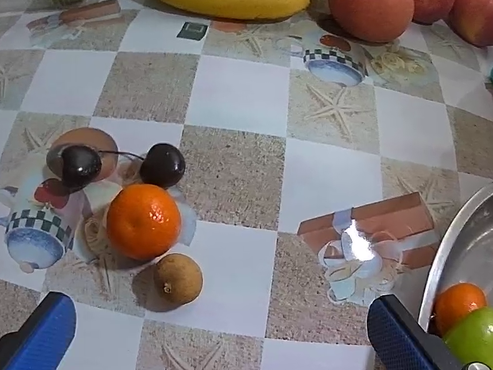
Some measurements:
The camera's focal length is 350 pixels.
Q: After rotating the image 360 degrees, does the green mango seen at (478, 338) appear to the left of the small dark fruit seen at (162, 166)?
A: no
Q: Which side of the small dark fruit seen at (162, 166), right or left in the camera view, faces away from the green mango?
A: left
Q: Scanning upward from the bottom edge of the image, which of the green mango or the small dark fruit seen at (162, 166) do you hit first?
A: the green mango
